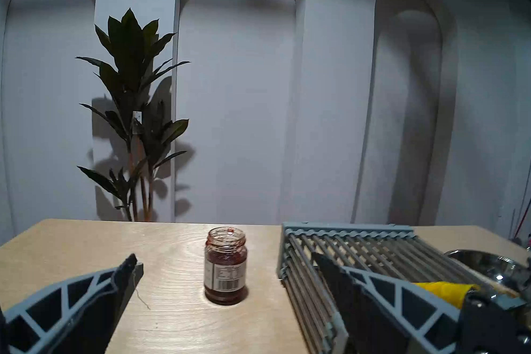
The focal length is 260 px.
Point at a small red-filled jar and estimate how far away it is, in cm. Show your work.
Location: (226, 251)
Opposite edges: (225, 226), (225, 304)
Apparent size = 304 − 226 = 78 px
True size ≈ 10.5 cm
Distance from the camera = focal length × true size ÷ apparent size = 260 × 10.5 ÷ 78 = 35.0 cm
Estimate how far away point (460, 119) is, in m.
1.770
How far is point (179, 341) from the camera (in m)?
0.275
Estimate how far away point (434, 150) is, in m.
1.976
